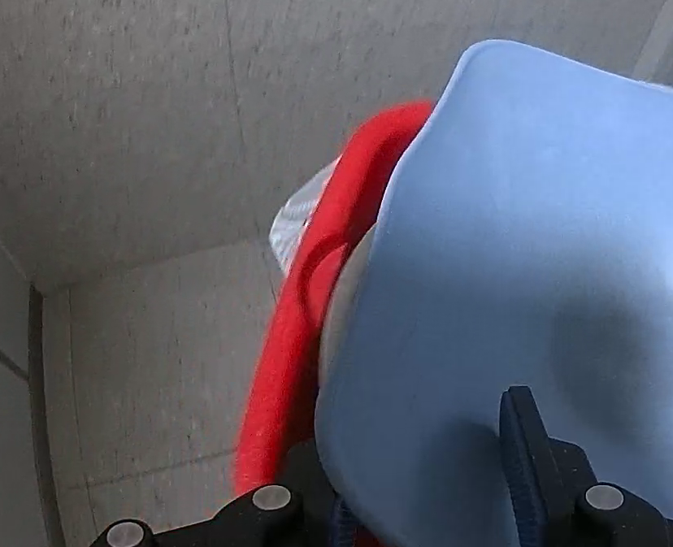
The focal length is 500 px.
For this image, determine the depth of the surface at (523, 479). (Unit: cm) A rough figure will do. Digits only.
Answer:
8
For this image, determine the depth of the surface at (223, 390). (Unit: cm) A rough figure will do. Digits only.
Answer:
125
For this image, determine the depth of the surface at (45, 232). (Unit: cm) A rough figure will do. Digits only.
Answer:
123
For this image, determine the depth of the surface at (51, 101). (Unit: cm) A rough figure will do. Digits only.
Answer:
92
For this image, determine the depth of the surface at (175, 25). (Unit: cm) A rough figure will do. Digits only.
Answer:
87
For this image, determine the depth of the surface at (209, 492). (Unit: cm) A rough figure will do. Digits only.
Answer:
111
